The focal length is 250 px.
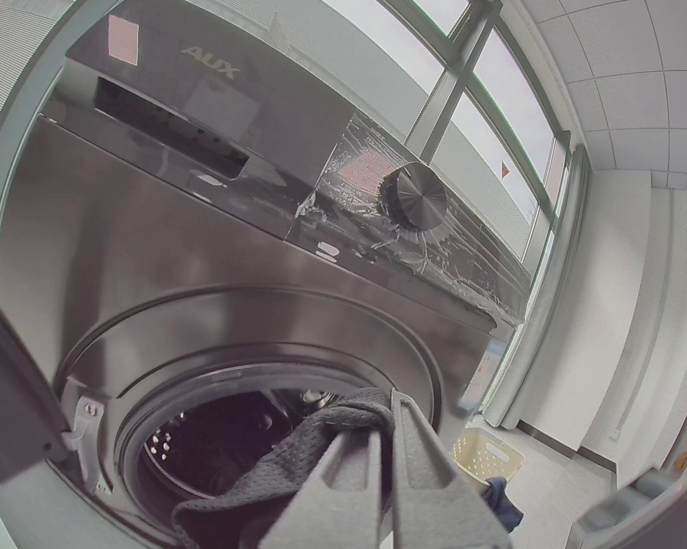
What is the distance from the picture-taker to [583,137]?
1500 millimetres

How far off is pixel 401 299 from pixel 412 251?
0.154 ft

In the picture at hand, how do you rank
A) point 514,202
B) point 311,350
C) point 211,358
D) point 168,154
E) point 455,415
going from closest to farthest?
point 168,154, point 211,358, point 311,350, point 455,415, point 514,202

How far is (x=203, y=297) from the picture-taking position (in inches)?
6.40

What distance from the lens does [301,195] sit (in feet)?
0.535

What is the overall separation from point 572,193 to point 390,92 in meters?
2.034

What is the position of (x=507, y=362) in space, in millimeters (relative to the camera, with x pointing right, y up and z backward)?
(1326, -745, -1689)

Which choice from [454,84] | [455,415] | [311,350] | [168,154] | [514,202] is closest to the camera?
[168,154]

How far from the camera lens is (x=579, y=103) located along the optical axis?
3.999 feet

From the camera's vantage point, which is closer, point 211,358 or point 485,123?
point 211,358

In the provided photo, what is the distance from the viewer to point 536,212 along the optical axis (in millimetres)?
1686

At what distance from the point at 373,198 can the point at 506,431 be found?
94.62 inches

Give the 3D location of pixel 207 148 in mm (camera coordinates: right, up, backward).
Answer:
(-88, 78, -138)

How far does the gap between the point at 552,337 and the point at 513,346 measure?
449 mm

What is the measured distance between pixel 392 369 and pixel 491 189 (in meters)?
1.567

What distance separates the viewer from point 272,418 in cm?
52.5

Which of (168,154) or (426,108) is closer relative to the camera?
(168,154)

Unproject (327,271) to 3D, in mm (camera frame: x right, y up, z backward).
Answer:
(-12, 2, -190)

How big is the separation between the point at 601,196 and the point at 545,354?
1.750 meters

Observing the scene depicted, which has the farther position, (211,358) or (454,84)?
(454,84)

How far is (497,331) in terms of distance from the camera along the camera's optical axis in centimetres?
31.3

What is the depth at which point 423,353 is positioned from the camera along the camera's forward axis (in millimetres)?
258

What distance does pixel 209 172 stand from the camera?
142 mm
